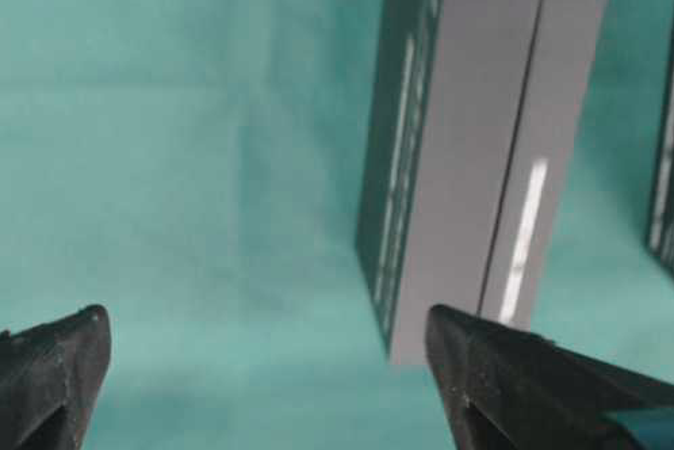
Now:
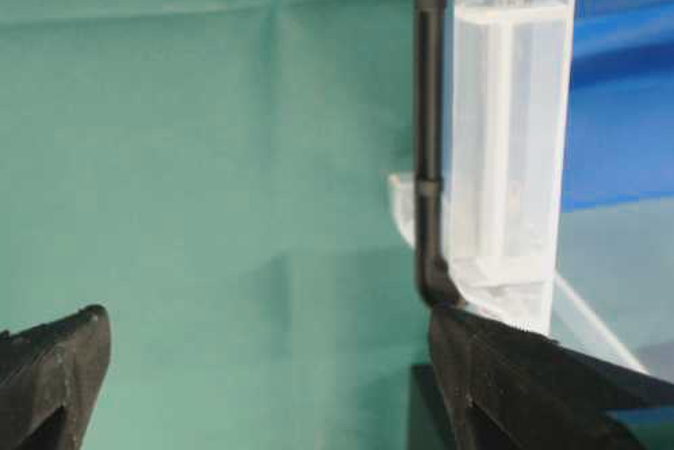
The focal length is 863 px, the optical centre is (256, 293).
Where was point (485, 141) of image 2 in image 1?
out of view
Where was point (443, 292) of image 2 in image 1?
out of view
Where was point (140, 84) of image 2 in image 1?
out of view
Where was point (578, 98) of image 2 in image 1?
out of view
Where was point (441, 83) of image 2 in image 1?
out of view
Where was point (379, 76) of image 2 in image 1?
out of view
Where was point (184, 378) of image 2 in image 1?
out of view
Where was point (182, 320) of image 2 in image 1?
out of view
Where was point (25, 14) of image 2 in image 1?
out of view
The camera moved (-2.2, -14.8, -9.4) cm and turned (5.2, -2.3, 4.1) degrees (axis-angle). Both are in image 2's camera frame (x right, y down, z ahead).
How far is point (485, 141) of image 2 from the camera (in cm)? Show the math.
Match in image 1: out of view, so can't triangulate
Depth by eye ≈ 22.4 cm
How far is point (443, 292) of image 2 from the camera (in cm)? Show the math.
Match in image 1: out of view, so can't triangulate
Depth by eye ≈ 30.3 cm
